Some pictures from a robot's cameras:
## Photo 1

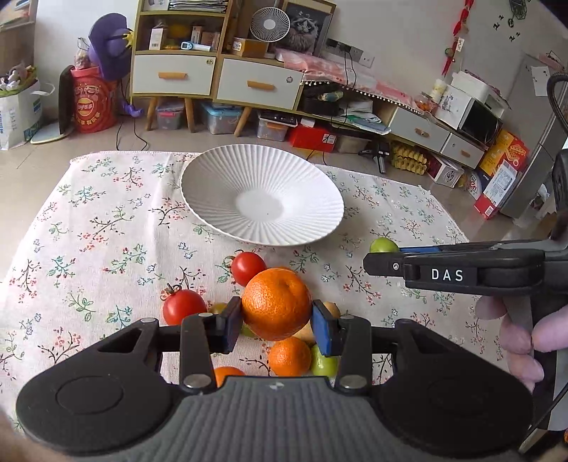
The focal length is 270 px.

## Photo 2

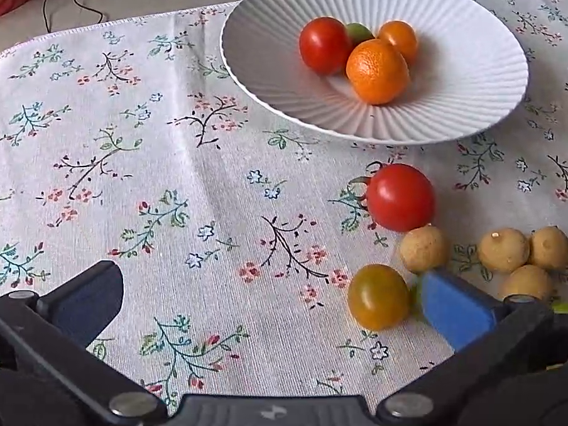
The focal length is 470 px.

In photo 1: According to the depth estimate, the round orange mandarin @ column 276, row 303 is 13 cm from the camera.
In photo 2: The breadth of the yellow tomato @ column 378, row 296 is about 3 cm.
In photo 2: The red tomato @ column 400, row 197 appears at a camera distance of 22 cm.
